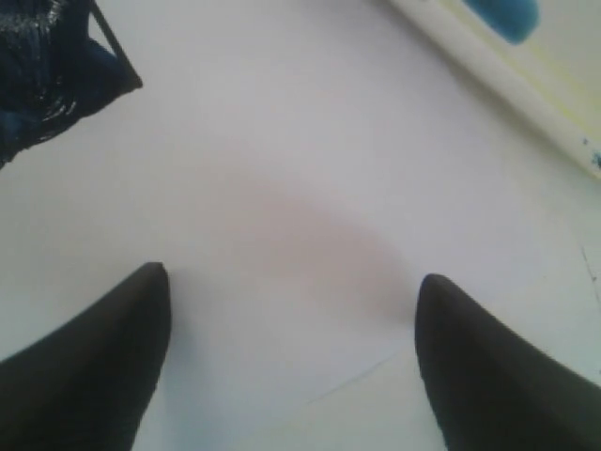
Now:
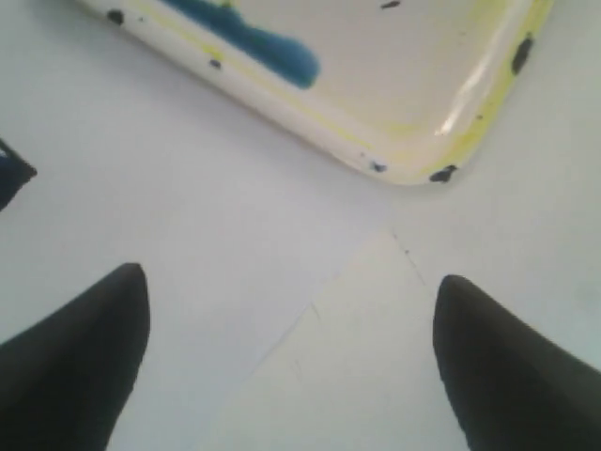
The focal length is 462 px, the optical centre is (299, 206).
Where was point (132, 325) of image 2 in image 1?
on the gripper
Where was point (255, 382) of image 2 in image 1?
[372, 367]
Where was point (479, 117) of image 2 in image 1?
out of view
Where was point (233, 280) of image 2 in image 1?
[375, 240]
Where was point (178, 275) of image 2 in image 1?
[313, 218]
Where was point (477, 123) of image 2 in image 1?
out of view
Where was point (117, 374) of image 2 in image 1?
on the gripper
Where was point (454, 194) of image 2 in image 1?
out of view
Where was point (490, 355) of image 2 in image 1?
on the gripper
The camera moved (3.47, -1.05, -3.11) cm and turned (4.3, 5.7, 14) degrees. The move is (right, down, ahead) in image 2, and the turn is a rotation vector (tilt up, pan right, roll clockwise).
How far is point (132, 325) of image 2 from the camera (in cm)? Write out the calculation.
Same point in image 1: it moves with the camera, so can't triangulate
Estimated depth ~ 10.7 cm
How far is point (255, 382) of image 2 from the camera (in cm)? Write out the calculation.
Same point in image 1: (372, 367)
Lens distortion: small
Without the rotation = (372, 367) rotated by (-4.3, -5.7, -14) degrees = (369, 386)
Parallax in x = 369 - 255 = 114 px
Pixels from centre = 369 - 299 = 70 px
Depth = (focal length * move right - pixels from centre * move ahead) / parallax = (462 * 3.47 - 70 * (-3.11)) / 114 = (1603.14 - (-217.7)) / 114 = 1820.84 / 114 = 16.0 cm
